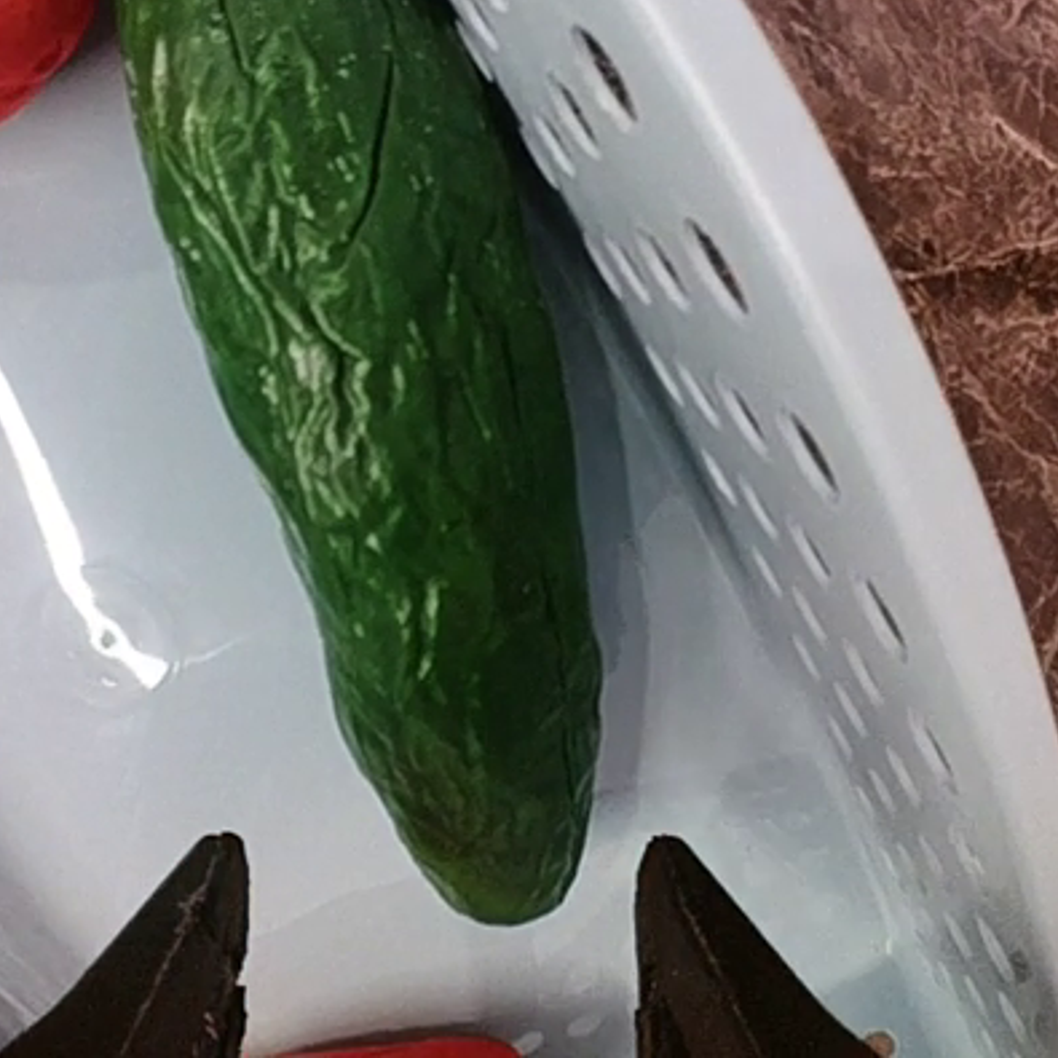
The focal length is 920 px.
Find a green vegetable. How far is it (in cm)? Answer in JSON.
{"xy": [336, 167], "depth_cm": 8.9}
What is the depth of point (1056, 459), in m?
0.129
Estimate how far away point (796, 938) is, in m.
0.145
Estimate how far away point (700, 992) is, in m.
0.067
